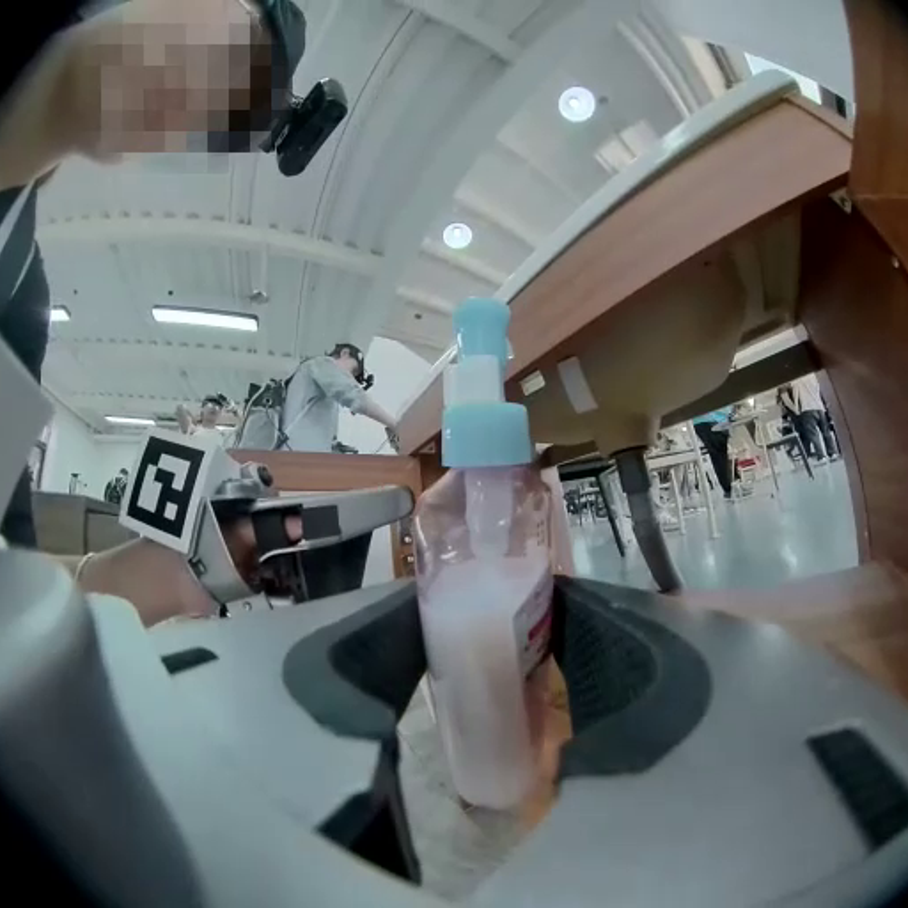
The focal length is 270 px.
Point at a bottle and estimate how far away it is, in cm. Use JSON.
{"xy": [485, 579], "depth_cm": 7.3}
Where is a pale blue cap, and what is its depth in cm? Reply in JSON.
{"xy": [485, 433], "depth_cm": 7.4}
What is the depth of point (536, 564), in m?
0.08
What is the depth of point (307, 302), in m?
2.24
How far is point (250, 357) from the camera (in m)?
2.65
